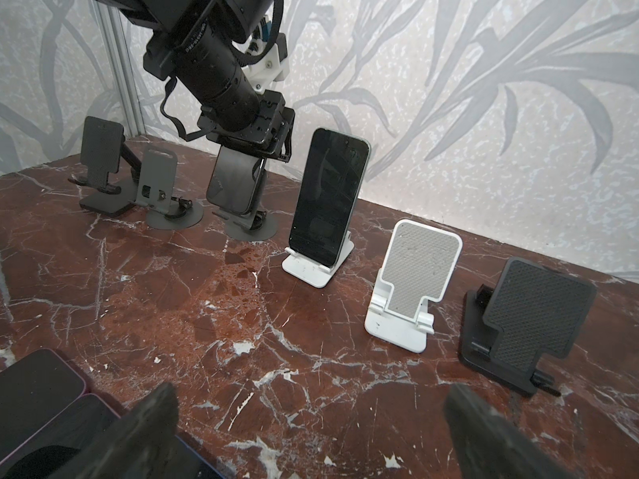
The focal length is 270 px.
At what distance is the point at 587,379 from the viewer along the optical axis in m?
0.298

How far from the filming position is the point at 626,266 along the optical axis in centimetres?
47.7

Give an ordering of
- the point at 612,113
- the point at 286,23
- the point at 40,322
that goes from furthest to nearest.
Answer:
the point at 286,23 → the point at 612,113 → the point at 40,322

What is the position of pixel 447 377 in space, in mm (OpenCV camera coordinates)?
(129, 130, 276)

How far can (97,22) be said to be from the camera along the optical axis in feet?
1.895

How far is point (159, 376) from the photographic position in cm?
23.6

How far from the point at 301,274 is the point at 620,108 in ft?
1.624

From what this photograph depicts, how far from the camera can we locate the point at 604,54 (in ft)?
1.233

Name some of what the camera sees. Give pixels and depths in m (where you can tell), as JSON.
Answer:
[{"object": "white stand", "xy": [315, 265], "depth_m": 0.355}, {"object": "black round-based phone stand", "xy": [257, 229]}]

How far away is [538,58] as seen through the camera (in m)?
0.400

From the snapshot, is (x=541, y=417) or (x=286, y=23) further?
(x=286, y=23)

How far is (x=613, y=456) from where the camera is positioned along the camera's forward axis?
24.2 centimetres

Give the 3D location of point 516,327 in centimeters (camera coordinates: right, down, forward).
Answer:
(18.4, 7.7, 26.0)

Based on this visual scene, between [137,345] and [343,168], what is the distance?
0.890ft

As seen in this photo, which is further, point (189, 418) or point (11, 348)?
point (11, 348)

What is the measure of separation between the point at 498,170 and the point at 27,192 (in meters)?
0.787

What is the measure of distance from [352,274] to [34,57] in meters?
0.720

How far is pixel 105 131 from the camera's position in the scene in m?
0.383
